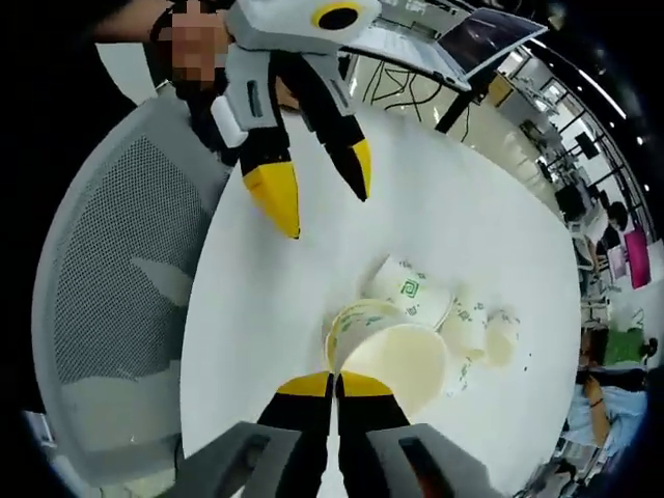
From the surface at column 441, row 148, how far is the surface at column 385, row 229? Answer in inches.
10.6
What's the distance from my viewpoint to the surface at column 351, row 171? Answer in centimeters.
15.9
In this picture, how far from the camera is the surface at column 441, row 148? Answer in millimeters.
374
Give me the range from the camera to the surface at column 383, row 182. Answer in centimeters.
31.1
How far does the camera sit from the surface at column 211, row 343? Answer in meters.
0.209
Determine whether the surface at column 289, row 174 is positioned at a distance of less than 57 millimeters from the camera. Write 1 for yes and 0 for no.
0
